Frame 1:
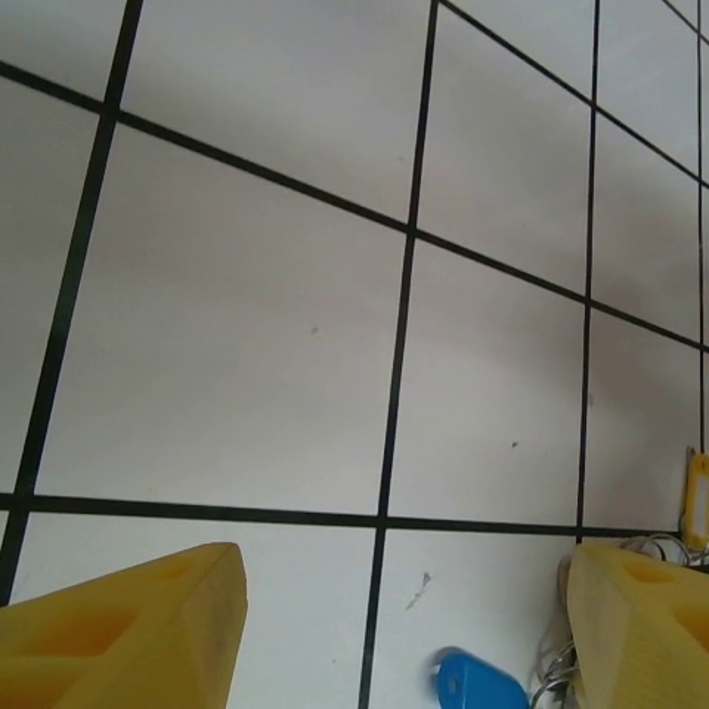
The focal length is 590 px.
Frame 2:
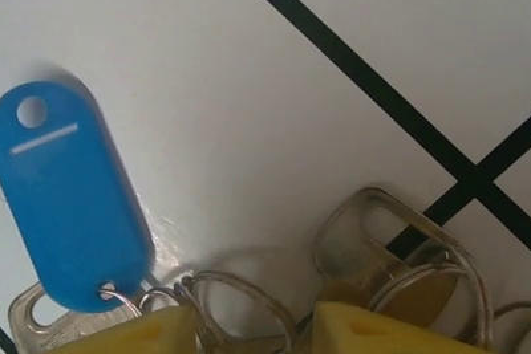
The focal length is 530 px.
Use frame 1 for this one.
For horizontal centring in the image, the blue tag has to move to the left.
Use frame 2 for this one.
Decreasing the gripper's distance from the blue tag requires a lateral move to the left.
